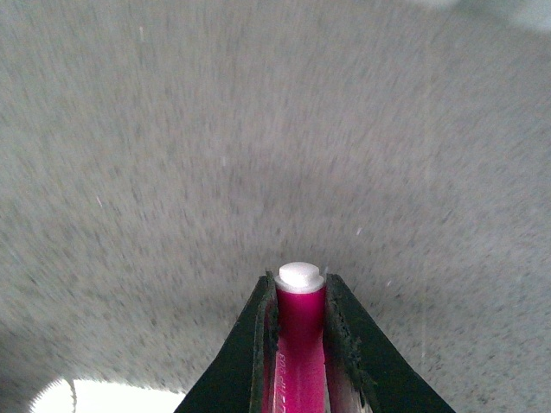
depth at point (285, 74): 0.29m
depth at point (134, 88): 0.27m
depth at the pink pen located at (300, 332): 0.09m
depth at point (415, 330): 0.23m
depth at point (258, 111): 0.27m
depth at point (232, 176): 0.25m
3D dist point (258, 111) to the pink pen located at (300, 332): 0.21m
